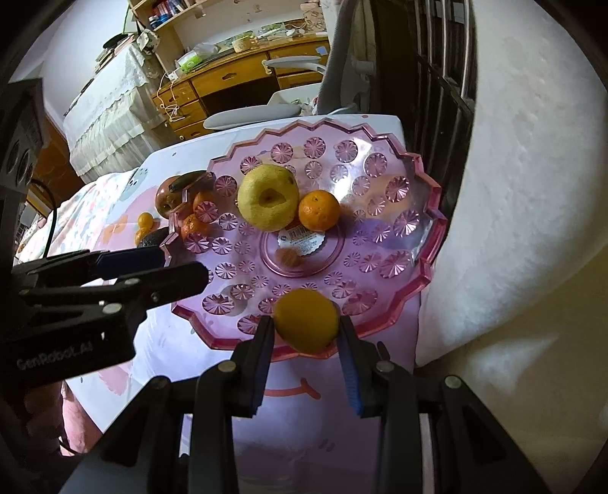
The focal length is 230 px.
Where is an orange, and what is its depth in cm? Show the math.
Pixel: (319, 208)
Opposite edges: (306, 194), (331, 227)
Size in the image = √((331 − 306)² + (227 − 194)²) = 41 px
True size ≈ 4.3 cm
Depth = focal length × true size / size in the image = 230 × 4.3 / 41 = 24.1 cm
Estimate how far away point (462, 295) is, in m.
0.076
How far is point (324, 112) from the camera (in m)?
0.476
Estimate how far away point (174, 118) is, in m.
1.119
